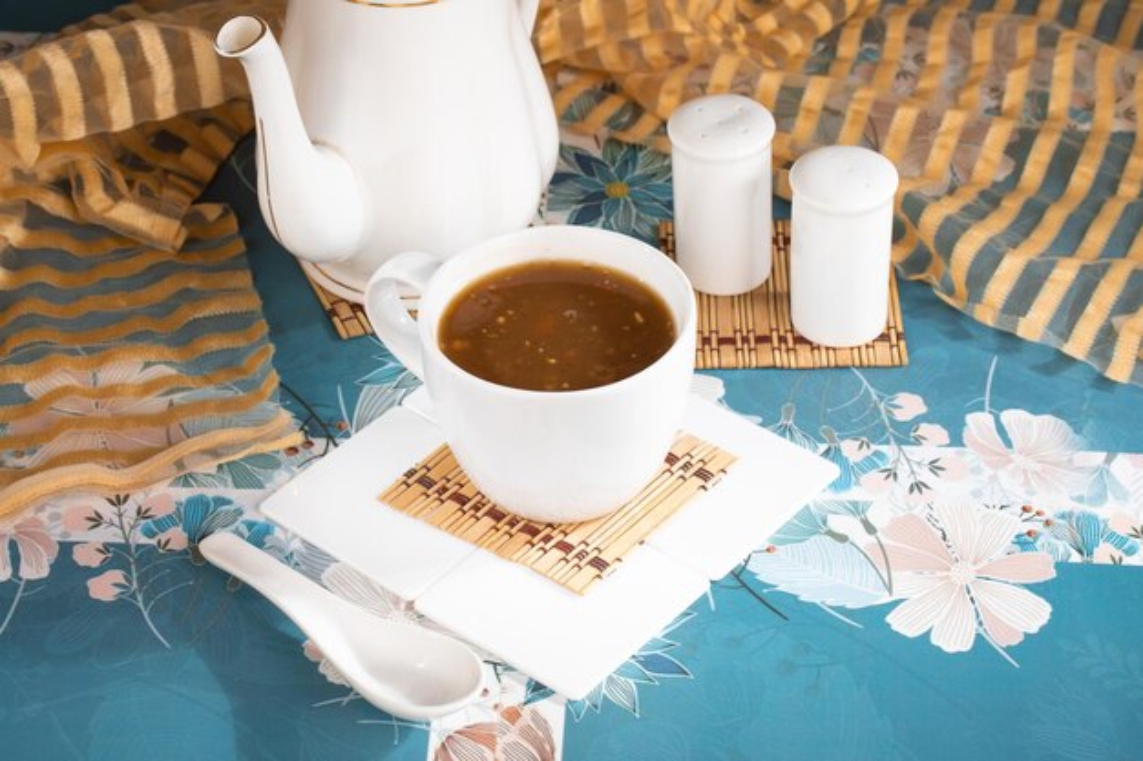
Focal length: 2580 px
Identify whichever of the white ceramic cup and the white pepper shaker at pixel <722, 192> lies farther from the camera. Reply in plain English.
The white pepper shaker is deeper.
Give me the width of the white pepper shaker at pixel <722, 192>, please. Reply in plain English.
I'd estimate 39 mm.
Please work out how wide the white ceramic cup is. Reply in plain English.
Around 105 mm across.
How long is the white saucer in actual size? Reply in plain English.
Around 212 mm long.
Depth of the white ceramic spoon from the viewer? Reply in plain English.
It's 925 mm away.
